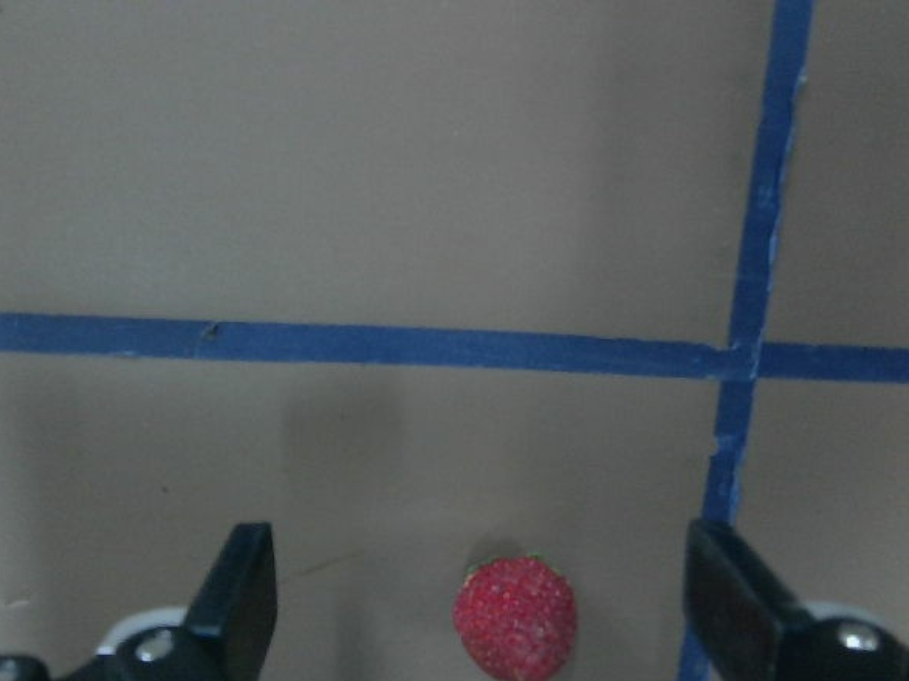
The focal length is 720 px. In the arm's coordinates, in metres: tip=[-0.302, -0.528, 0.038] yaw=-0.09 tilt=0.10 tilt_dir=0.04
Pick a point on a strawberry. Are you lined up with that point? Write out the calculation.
Strawberry: pixel (514, 618)
Going straight down, the gripper lands at: (458, 488)
Error right in the image ≈ 0.010 m
Error up in the image ≈ -0.026 m
Image right, in the arm's axes = (cos(yaw), sin(yaw)) = (cos(-0.09), sin(-0.09)) = (0.996, -0.090)
Image up, in the arm's axes = (-sin(yaw), cos(yaw)) = (0.090, 0.996)
Move = error right · image right + error up · image up = 0.010 · (0.996, -0.090) + (-0.026) · (0.090, 0.996) = (0.008, -0.027) m
Target = tip + move = (-0.302, -0.528) + (0.008, -0.027) = (-0.294, -0.555) m
Distance to move = √(0.008² + (-0.027)²) = 0.028 m
Lined up (within 0.02 m)? 0.028 ≥ 0.02, so no
